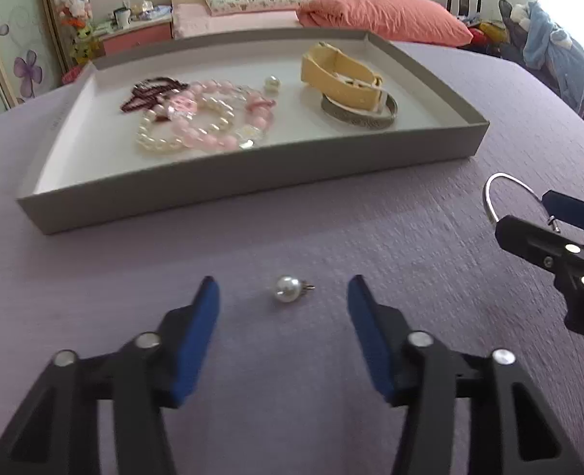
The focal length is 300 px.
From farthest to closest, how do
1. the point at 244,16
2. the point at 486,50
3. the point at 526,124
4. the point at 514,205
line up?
1. the point at 486,50
2. the point at 244,16
3. the point at 526,124
4. the point at 514,205

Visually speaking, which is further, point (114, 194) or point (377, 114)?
point (377, 114)

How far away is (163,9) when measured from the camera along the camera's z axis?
130.9 centimetres

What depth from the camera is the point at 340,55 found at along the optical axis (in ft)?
0.757

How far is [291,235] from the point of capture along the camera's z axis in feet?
0.511

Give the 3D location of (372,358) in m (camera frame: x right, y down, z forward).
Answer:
(0.025, 0.037, 0.084)

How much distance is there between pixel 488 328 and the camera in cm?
12.9

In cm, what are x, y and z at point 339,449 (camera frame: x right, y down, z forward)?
(2.0, 8.8, 9.8)

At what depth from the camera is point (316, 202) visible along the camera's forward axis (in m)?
0.169

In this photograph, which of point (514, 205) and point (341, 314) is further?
point (514, 205)

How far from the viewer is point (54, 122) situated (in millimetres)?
161

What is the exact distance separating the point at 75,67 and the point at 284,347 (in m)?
2.260

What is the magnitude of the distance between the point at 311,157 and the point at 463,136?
0.119 m

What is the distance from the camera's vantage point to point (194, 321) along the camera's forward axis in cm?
8.7

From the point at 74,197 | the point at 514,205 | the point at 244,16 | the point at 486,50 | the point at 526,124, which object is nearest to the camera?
the point at 74,197

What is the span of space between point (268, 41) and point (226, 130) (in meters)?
0.156

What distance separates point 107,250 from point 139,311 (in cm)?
4.4

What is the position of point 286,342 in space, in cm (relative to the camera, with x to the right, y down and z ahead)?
(-0.2, 4.6, 12.5)

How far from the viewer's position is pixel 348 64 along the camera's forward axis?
9.07 inches

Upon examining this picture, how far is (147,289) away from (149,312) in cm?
1.2

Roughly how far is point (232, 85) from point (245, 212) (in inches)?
4.91

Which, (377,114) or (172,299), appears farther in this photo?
(377,114)

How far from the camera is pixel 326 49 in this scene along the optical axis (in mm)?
222
